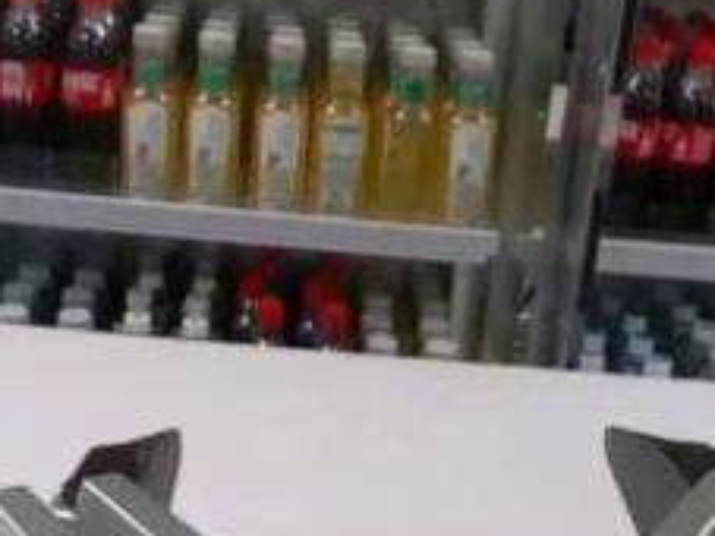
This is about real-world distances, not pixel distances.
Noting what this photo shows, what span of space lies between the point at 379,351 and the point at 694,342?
1.325 ft

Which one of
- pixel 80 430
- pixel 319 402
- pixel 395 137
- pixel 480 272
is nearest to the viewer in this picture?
pixel 80 430

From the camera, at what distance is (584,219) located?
107.6cm

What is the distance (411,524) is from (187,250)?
97.1cm

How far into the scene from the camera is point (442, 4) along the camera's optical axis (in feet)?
4.786

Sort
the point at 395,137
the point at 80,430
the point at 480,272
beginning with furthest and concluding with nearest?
the point at 480,272 → the point at 395,137 → the point at 80,430

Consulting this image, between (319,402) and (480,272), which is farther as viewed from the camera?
(480,272)

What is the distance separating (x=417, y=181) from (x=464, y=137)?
0.074 meters

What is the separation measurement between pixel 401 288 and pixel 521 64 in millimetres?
391

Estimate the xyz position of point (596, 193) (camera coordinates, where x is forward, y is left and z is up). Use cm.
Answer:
(107.1, -24.5, 7.7)

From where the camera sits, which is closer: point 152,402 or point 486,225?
point 152,402

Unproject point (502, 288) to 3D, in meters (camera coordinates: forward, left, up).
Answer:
(1.178, -0.162, -0.021)

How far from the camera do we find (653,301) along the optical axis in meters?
1.429

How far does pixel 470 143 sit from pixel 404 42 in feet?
0.459

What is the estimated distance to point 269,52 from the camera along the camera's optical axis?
44.83 inches

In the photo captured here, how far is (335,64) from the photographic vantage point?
1.145 metres

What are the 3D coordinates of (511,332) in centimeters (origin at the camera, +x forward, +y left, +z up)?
(115.4, -16.9, -6.9)

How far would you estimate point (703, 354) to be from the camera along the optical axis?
1290 millimetres

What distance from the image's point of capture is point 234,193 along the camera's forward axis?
1174mm

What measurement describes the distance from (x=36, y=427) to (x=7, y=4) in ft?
2.353

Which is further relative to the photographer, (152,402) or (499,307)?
(499,307)

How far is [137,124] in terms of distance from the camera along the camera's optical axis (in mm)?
1139

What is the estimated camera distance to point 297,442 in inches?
21.67
